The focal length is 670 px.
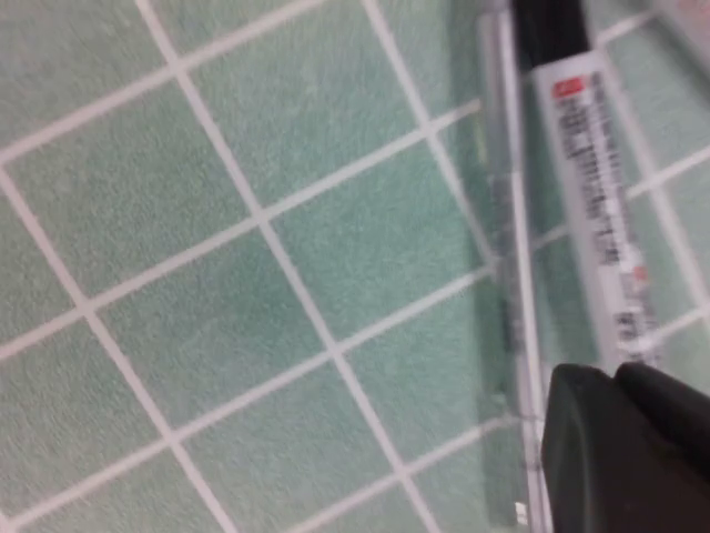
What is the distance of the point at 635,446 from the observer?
83 mm

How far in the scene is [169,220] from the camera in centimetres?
14.9

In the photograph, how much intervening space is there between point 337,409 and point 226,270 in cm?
4.2

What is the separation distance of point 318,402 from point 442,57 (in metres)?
0.085

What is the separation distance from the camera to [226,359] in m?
0.154

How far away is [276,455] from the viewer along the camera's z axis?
16.0 cm

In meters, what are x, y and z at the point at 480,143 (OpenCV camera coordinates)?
(0.031, -0.031, 0.158)

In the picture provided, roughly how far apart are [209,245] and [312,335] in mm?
31

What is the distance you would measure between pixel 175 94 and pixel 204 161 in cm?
1.5

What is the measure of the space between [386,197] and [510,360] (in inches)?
1.99

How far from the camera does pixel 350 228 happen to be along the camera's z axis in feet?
0.515

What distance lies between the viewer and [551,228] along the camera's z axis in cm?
16.4

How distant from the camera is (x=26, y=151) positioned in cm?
14.3

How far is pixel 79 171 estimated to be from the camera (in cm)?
14.7

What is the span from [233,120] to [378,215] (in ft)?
0.129

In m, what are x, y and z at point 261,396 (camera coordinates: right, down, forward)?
(-0.020, 0.028, 0.157)

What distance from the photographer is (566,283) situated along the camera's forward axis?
16.7cm

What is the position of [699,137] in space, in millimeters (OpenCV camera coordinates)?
(83, -33, 161)
